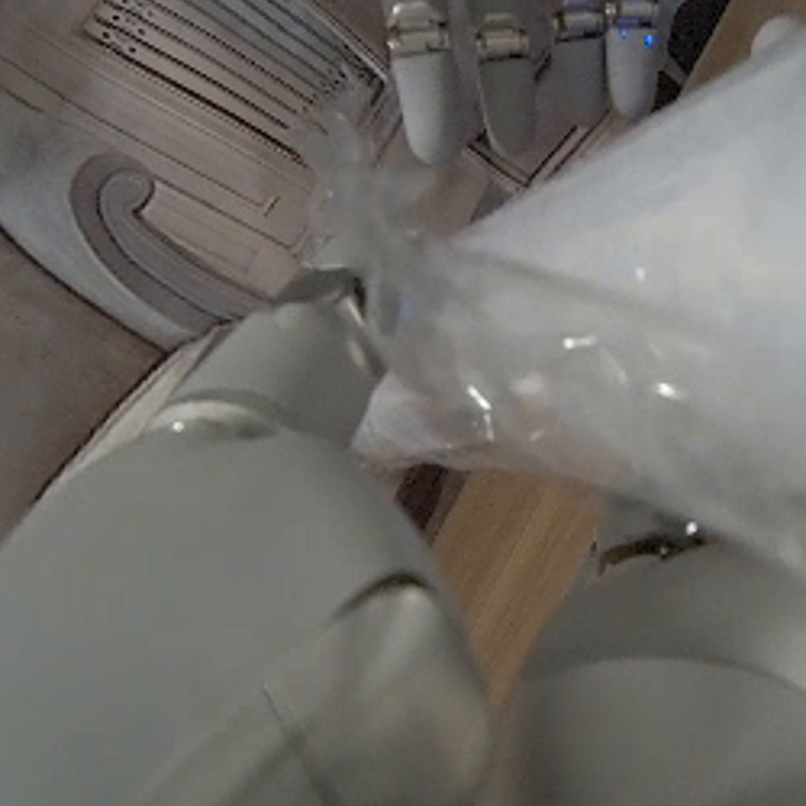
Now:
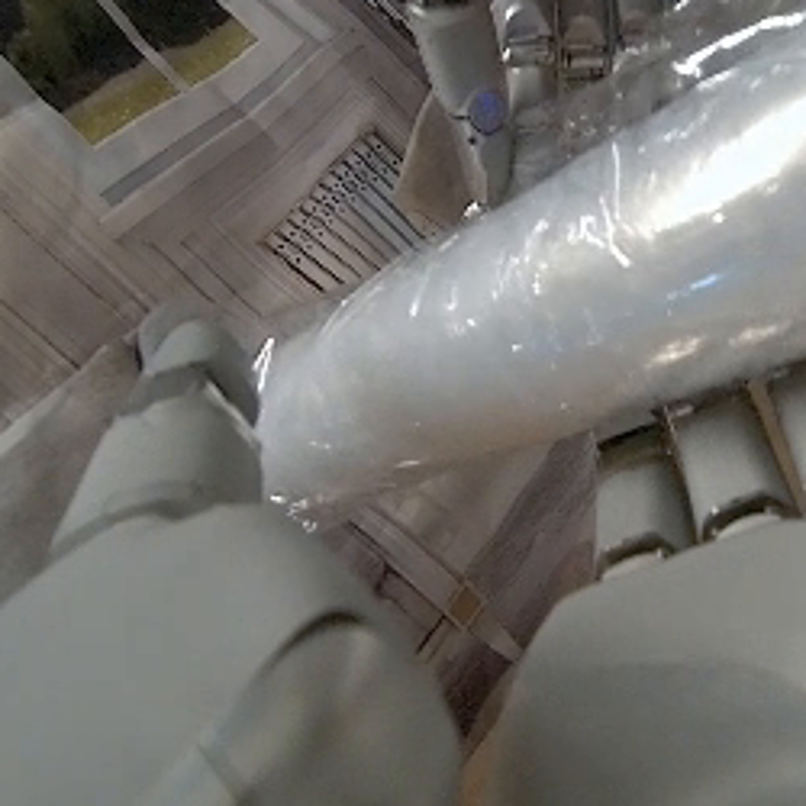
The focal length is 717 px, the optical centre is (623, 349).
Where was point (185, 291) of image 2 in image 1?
[2, 103]
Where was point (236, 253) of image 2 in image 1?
[52, 48]
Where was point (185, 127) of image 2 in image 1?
out of view
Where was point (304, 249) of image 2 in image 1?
[136, 35]
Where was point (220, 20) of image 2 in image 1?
out of view
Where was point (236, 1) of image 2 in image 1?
out of view
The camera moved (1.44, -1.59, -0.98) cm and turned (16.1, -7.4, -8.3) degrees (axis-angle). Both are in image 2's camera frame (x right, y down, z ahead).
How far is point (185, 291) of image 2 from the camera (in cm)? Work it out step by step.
In image 1: (2, 103)
Lens distortion: small, but non-square pixels can throw off triangulation
Estimated depth ≈ 56.1 cm
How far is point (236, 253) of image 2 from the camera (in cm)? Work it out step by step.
In image 1: (52, 48)
Lens distortion: small, but non-square pixels can throw off triangulation
Estimated depth ≈ 58.5 cm
